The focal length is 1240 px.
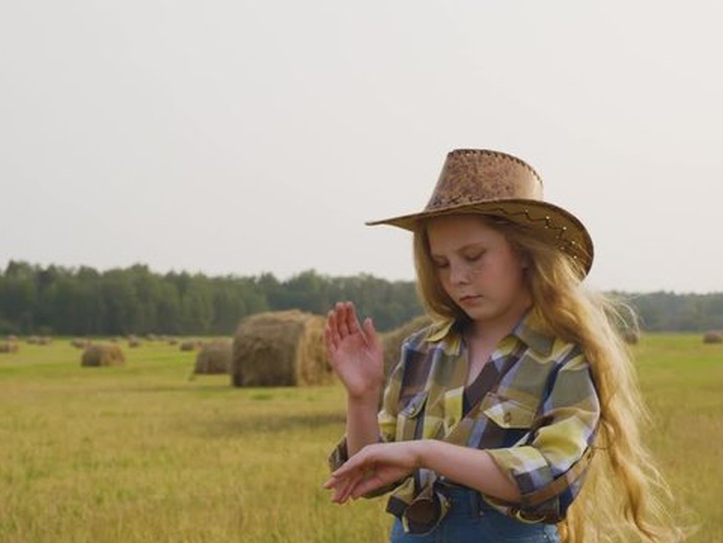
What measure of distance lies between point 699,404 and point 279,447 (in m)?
8.04

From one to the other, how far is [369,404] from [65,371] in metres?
29.1

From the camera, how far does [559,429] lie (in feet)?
10.2

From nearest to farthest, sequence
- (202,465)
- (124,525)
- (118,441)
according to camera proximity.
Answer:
(124,525) → (202,465) → (118,441)

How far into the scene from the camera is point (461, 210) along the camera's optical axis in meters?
3.33

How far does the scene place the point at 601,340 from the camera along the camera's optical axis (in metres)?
3.32

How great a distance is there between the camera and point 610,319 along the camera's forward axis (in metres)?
3.58

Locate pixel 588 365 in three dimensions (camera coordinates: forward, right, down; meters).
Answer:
(3.26, 0.60, 0.25)

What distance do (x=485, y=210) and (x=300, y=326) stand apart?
72.6 feet

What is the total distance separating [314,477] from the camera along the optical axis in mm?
9384

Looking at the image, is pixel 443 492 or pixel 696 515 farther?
pixel 696 515

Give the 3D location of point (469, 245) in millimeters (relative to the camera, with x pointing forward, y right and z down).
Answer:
(3372, 293, -72)

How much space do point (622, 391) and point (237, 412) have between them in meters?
14.2

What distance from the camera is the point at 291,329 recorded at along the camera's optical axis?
25.3m

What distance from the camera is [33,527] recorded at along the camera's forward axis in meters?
7.46

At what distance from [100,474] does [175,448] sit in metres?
1.85

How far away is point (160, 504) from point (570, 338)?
5564 mm

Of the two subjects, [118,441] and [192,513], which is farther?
[118,441]

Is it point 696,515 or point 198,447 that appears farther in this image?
point 198,447

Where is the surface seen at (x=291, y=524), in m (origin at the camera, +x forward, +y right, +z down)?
(7.27, -0.41, 1.48)

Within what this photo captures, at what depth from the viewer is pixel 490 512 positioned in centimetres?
325

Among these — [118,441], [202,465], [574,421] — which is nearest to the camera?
[574,421]

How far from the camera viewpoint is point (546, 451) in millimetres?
3093
